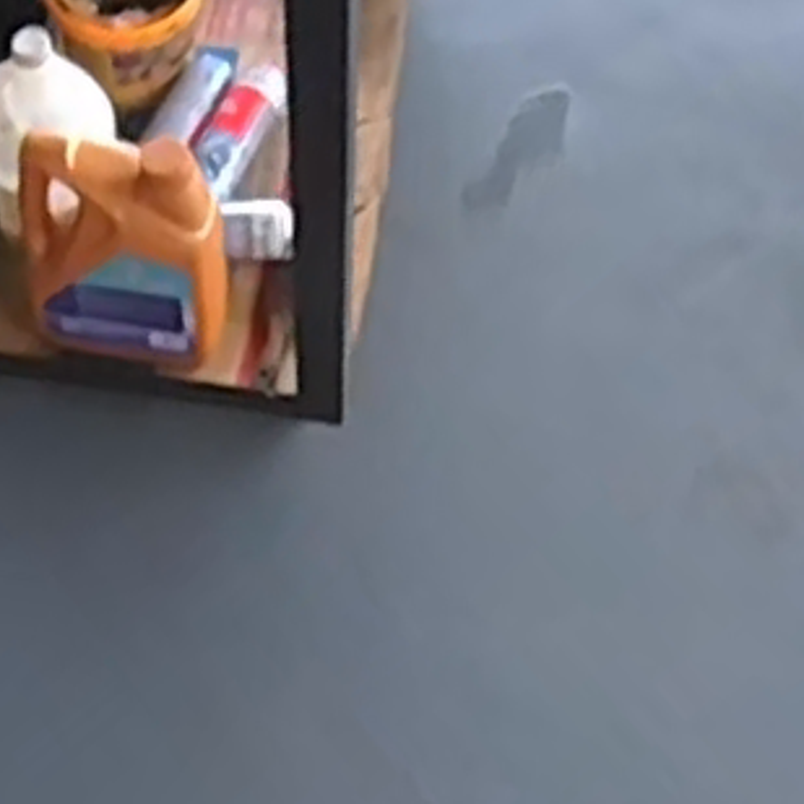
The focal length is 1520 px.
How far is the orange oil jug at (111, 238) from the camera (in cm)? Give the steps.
Opposite edges: (162, 137), (162, 368)
True span ~ 23.6 cm
Span in the image = 368 - 137 = 231 px
Depth = focal length * true span / span in the image = 1520 * 23.6 / 231 = 155.3 cm
